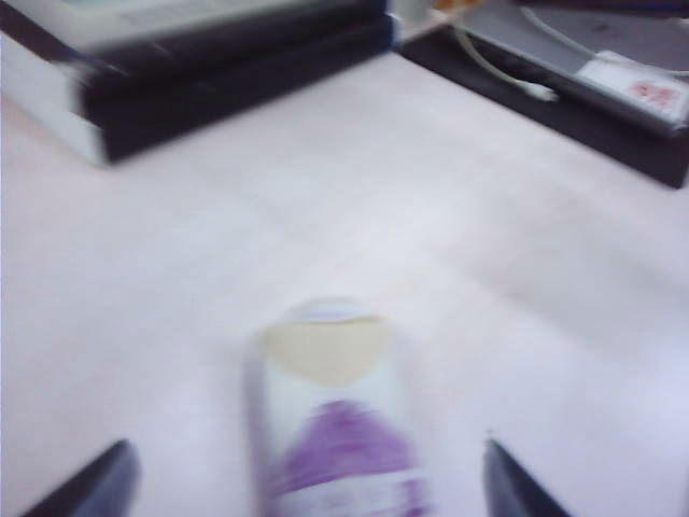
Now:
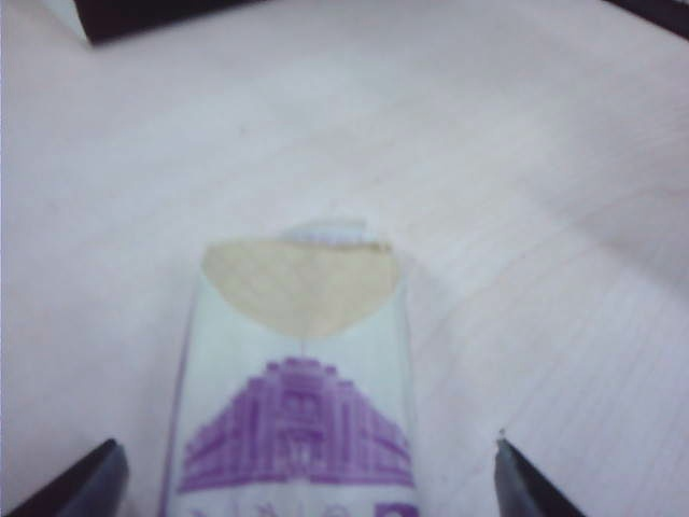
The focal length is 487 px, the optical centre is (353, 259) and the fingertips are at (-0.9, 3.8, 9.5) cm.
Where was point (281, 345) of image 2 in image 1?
[324, 391]
